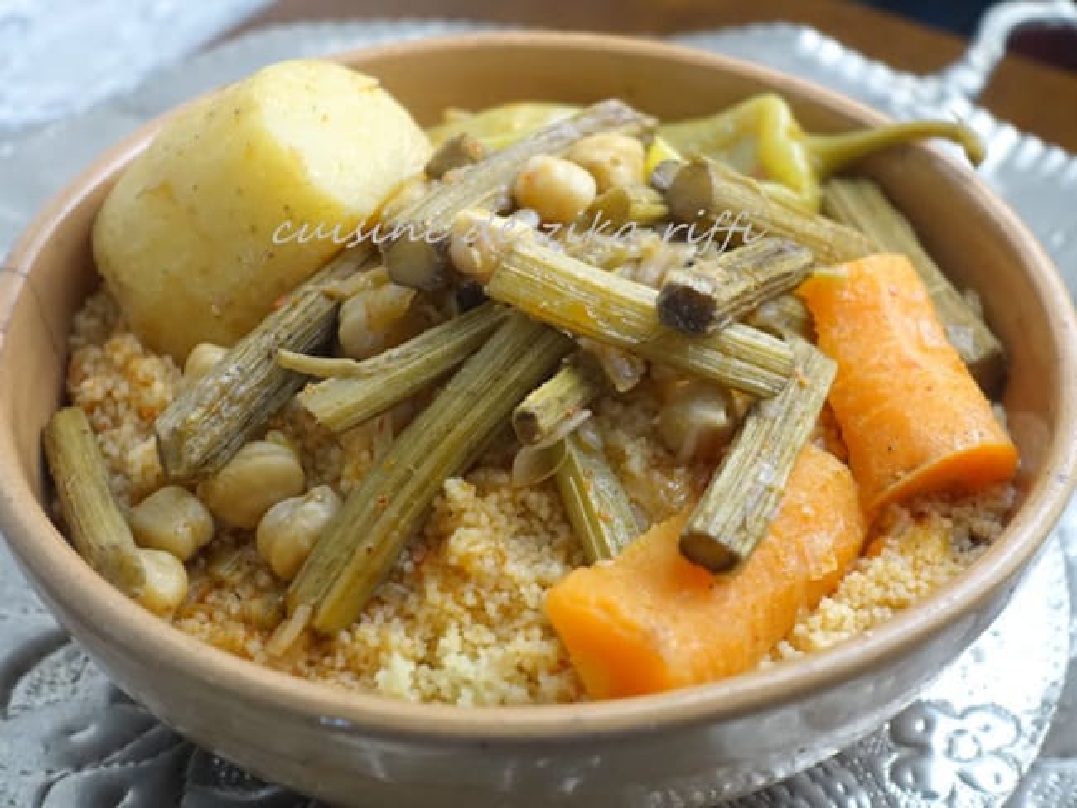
the chickpea at pixel (252,484) length = 1.8 cm.
true width of the chickpea at pixel (252,484) = 1.1 cm.
the orange carrot piece at pixel (701,606) real width = 2.8 cm.
the boiled potato at pixel (249,199) or the cooked green pepper at pixel (791,146) farther away = The cooked green pepper.
the chickpea at pixel (252,484) depth estimate = 35.3 cm.
